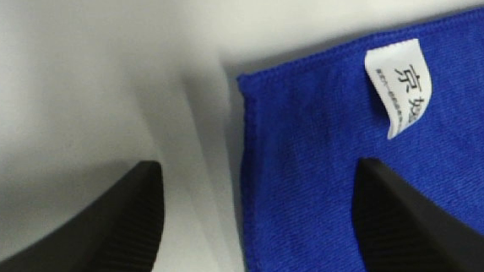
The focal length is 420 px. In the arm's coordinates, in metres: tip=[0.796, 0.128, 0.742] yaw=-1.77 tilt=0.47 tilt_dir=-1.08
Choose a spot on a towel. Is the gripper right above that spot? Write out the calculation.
Towel: at (325, 176)
Spot straight below the gripper: (237, 176)
Error right in the picture ≈ 0.033 m
Error up in the picture ≈ -0.003 m
Picture right, in the arm's axes = (cos(yaw), sin(yaw)) = (cos(-1.77), sin(-1.77)) = (-0.198, -0.980)
Picture up, in the arm's axes = (-sin(yaw), cos(yaw)) = (0.980, -0.198)
Move = error right · picture right + error up · picture up = 0.033 · (-0.198, -0.980) + (-0.003) · (0.980, -0.198) = (-0.009, -0.032) m
New position = tip + move = (0.796, 0.128) + (-0.009, -0.032) = (0.787, 0.096) m
Distance to move = √((-0.009)² + (-0.032)²) = 0.033 m
Lined up (within 0.02 m)? 0.033 ≥ 0.02, so no
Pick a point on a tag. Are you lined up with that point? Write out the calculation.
Tag: at (399, 87)
Spot straight below the gripper: (237, 176)
Error right in the picture ≈ 0.059 m
Error up in the picture ≈ 0.028 m
Picture right, in the arm's axes = (cos(yaw), sin(yaw)) = (cos(-1.77), sin(-1.77)) = (-0.198, -0.980)
Picture up, in the arm's axes = (-sin(yaw), cos(yaw)) = (0.980, -0.198)
Move = error right · picture right + error up · picture up = 0.059 · (-0.198, -0.980) + 0.028 · (0.980, -0.198) = (0.016, -0.063) m
New position = tip + move = (0.796, 0.128) + (0.016, -0.063) = (0.812, 0.065) m
Distance to move = √(0.016² + (-0.063)²) = 0.065 m
Lined up (within 0.02 m)? 0.065 ≥ 0.02, so no
